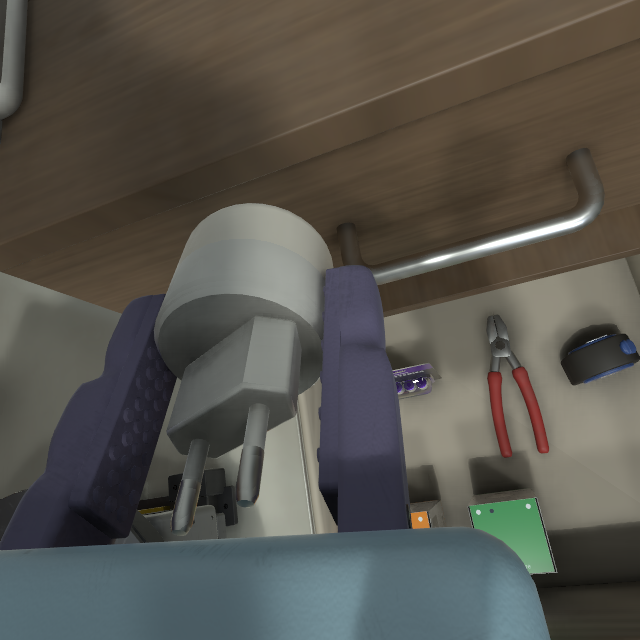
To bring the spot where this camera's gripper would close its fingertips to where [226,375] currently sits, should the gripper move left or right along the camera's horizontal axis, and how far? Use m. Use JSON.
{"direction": "left", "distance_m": 0.021}

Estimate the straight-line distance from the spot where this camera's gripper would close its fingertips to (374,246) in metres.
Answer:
0.159

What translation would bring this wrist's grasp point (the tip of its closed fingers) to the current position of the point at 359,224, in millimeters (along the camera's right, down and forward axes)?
(18, -42, 125)

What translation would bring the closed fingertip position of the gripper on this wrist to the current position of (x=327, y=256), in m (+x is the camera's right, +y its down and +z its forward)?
(0.000, -0.010, 0.004)

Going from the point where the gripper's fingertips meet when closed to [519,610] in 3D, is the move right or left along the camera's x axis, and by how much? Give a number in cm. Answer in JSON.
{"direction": "right", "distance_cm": 1.8}

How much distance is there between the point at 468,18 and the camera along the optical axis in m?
0.150

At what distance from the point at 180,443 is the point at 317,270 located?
49 millimetres

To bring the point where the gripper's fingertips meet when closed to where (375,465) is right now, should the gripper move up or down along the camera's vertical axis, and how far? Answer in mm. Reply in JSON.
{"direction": "down", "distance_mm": 29}

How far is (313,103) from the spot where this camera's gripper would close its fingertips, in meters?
0.081

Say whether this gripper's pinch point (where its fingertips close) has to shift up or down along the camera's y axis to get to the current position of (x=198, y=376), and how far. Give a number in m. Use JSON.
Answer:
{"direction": "down", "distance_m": 0.019}

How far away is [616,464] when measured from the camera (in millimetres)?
533

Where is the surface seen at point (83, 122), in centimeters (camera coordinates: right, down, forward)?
(-10.1, -8.4, 20.3)

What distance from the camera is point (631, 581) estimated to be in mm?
503

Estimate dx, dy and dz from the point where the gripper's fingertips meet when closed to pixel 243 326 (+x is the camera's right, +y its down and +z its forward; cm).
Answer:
(-1.8, 0.8, -1.8)

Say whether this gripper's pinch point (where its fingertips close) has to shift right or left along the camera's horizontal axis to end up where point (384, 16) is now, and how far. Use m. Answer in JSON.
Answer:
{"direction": "right", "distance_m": 0.020}

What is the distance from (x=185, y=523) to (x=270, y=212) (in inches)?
2.78

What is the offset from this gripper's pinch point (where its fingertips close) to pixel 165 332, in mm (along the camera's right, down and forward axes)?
(-36, 9, -14)

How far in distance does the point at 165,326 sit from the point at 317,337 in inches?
1.30

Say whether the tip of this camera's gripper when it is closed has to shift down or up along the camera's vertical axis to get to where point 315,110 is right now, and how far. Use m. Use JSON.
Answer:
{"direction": "up", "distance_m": 0.065}

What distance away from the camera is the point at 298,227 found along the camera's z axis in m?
0.116
